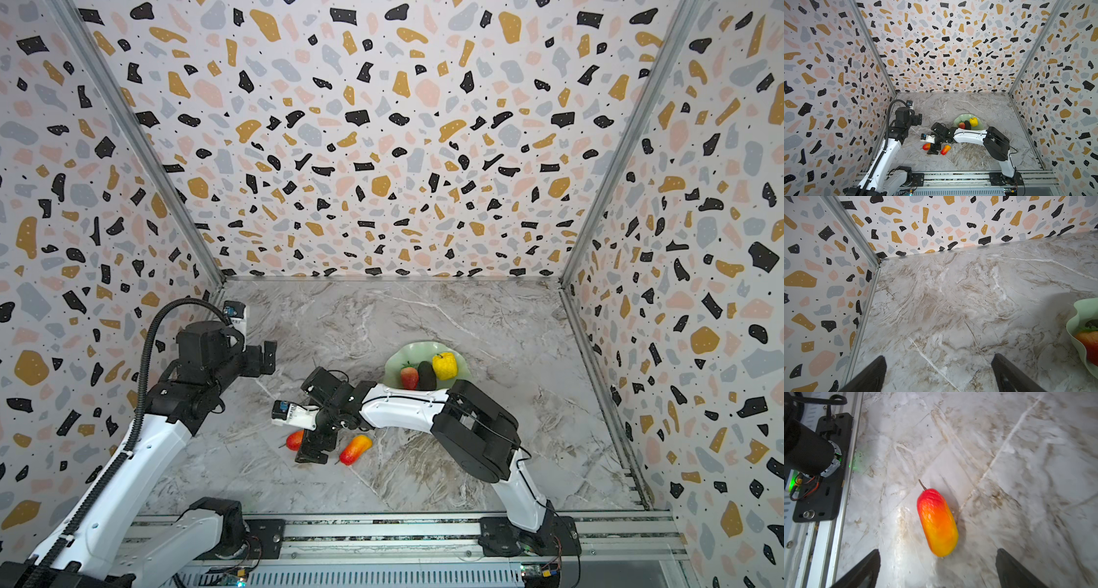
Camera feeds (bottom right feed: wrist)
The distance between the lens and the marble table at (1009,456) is 19.3 cm.
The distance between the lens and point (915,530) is 17.7 cm.
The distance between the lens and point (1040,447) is 19.3 cm.
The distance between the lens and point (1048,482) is 17.8 cm.
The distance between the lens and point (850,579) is 6.4 cm.
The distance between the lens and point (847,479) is 20.7 cm.
